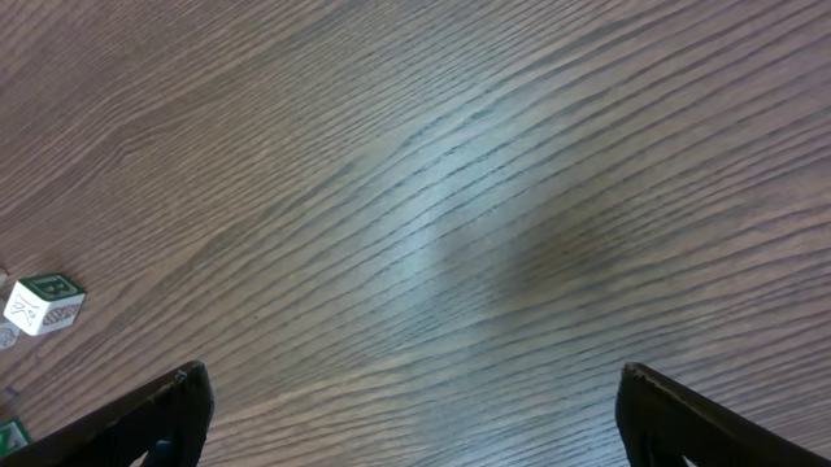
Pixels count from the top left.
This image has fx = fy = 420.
* **the green-marked block located at column 43, row 305 left or right of hand:** left
* **TCP to the green-marked block located at column 43, row 305 along tool axis:** 170 millimeters
